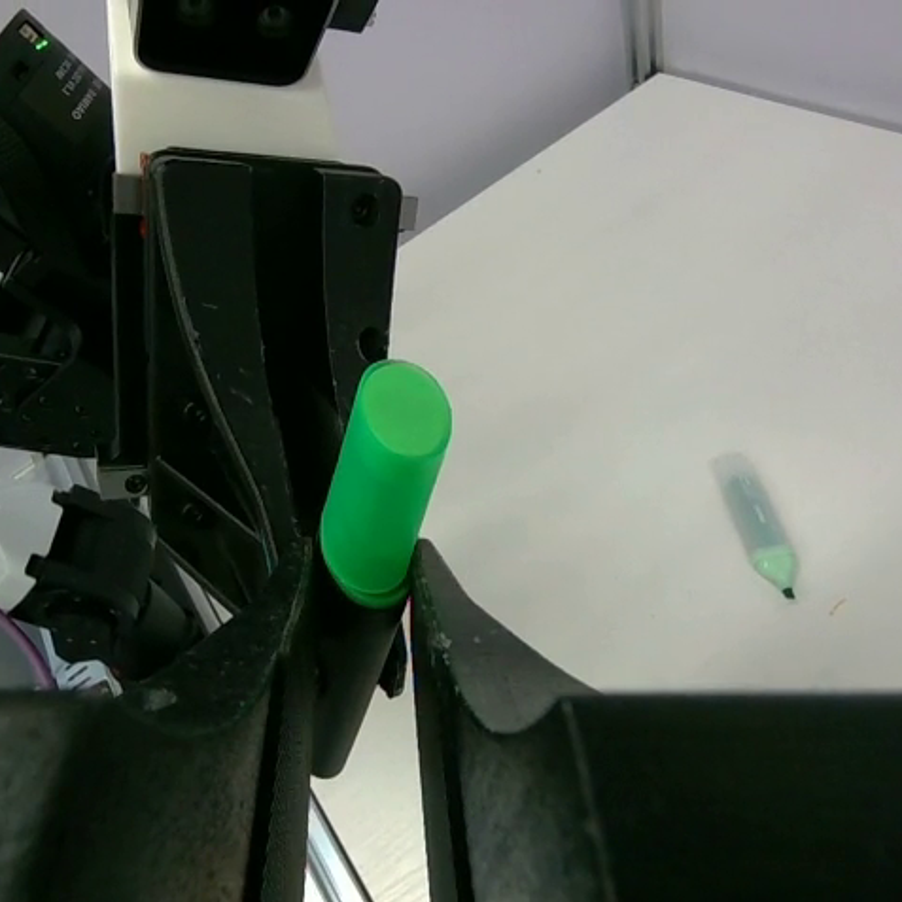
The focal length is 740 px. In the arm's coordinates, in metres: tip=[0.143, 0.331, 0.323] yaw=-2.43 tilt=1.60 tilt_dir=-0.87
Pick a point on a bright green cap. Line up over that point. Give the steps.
Bright green cap: at (399, 430)
Spot straight below the gripper: (563, 888)
Error right in the picture ~ 0.020 m (measured in the arm's xy plane; from this camera angle, the point appears left of the landing spot)
Error up in the picture ~ -0.008 m (measured in the arm's xy plane; from this camera angle, the point appears above the landing spot)
Picture right, in the arm's axes = (cos(yaw), sin(yaw)) = (cos(-2.43), sin(-2.43)) = (-0.757, -0.653)
Picture up, in the arm's axes = (-sin(yaw), cos(yaw)) = (0.653, -0.757)
Move = error right * picture right + error up * picture up = 0.020 * (-0.757, -0.653) + (-0.008) * (0.653, -0.757) = (-0.020, -0.007) m
Target = tip + move = (0.143, 0.331) + (-0.020, -0.007) = (0.123, 0.324) m
Distance to move = sqrt((-0.020)**2 + (-0.007)**2) = 0.021 m
Already lined up (within 0.02 m)? 0.021 >= 0.02, so no
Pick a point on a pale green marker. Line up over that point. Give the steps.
Pale green marker: at (768, 549)
Spot straight below the gripper: (563, 888)
Error right in the picture ~ 0.151 m
Error up in the picture ~ 0.164 m
Picture right, in the arm's axes = (cos(yaw), sin(yaw)) = (cos(-2.43), sin(-2.43)) = (-0.757, -0.653)
Picture up, in the arm's axes = (-sin(yaw), cos(yaw)) = (0.653, -0.757)
Move = error right * picture right + error up * picture up = 0.151 * (-0.757, -0.653) + 0.164 * (0.653, -0.757) = (-0.007, -0.223) m
Target = tip + move = (0.143, 0.331) + (-0.007, -0.223) = (0.136, 0.108) m
Distance to move = sqrt((-0.007)**2 + (-0.223)**2) = 0.223 m
Already lined up (within 0.02 m)? 0.223 >= 0.02, so no
